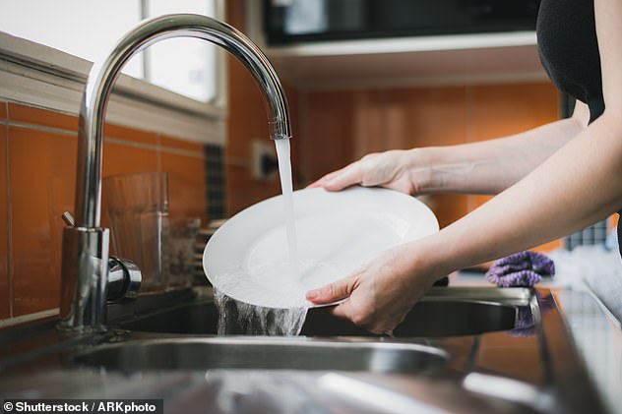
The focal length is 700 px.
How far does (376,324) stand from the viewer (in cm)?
79

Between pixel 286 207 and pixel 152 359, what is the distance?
0.89ft

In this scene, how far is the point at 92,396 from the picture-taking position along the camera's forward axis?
51cm

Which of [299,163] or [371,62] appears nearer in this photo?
[371,62]

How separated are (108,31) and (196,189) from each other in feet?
1.10

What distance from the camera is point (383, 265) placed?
0.75 metres

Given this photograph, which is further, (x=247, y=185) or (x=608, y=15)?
(x=247, y=185)

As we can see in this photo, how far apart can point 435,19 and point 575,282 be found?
78cm

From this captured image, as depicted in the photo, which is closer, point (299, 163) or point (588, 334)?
point (588, 334)

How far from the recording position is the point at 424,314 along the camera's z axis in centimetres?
104

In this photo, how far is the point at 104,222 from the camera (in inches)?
38.7

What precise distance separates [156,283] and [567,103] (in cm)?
150

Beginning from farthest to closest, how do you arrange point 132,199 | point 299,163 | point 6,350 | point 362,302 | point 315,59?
point 299,163, point 315,59, point 132,199, point 362,302, point 6,350

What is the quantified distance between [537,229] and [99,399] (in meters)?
0.45

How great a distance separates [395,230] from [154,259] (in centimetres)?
35

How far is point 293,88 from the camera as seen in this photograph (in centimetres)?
213

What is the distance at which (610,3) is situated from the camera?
27.6 inches

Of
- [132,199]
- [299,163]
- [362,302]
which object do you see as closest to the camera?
[362,302]

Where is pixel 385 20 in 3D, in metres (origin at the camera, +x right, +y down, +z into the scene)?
(0.18, -0.45, 1.67)

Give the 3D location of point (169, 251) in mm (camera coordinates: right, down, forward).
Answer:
(-212, 66, 1043)

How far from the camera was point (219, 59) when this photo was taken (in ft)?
4.87

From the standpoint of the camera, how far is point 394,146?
2.15 meters

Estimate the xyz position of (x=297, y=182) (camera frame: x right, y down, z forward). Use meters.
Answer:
(-0.04, -0.07, 2.11)
